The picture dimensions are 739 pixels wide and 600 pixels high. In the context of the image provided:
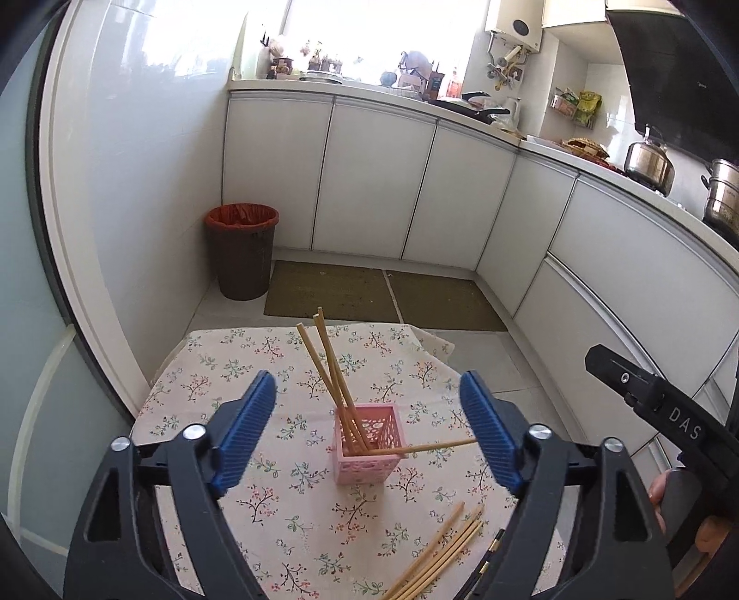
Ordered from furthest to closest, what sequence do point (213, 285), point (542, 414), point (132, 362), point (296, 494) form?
point (213, 285) → point (542, 414) → point (132, 362) → point (296, 494)

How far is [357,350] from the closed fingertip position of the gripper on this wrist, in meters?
0.40

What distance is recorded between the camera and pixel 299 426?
0.39 metres

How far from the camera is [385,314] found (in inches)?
42.71

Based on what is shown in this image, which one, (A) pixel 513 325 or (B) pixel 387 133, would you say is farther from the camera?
(A) pixel 513 325

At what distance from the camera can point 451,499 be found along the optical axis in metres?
0.32

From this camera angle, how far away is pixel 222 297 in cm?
97.3

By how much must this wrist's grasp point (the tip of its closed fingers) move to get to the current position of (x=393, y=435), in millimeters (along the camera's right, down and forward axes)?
(29, 127, 187)

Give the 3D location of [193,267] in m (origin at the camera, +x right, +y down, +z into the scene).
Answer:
(-0.594, -0.116, 0.828)

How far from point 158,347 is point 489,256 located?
136.2 centimetres

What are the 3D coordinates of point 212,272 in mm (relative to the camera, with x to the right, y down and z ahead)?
(-635, -121, 1022)

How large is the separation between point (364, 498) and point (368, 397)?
17.5 centimetres

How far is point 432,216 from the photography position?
1.18m

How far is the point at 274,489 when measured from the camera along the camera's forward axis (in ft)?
0.97

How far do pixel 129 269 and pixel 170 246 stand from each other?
0.701 feet

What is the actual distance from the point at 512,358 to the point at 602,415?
1.524ft

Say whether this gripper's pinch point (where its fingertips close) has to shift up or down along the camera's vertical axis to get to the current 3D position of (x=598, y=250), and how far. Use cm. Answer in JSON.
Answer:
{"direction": "up", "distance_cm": 19.4}

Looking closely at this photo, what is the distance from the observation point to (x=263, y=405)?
97 millimetres

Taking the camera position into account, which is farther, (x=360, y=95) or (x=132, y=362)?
(x=360, y=95)

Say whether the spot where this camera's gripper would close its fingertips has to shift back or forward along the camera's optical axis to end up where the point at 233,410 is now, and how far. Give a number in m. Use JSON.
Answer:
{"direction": "back", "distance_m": 0.046}

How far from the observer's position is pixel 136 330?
1.619 feet

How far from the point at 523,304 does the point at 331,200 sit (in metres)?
0.87

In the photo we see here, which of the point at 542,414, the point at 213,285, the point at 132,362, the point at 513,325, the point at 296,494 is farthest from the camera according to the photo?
the point at 513,325

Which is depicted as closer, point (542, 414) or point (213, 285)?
point (542, 414)

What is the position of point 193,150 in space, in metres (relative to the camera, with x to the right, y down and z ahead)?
(-0.527, -0.454, 0.641)

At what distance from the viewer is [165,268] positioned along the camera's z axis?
2.042ft

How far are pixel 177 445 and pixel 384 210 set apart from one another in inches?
45.61
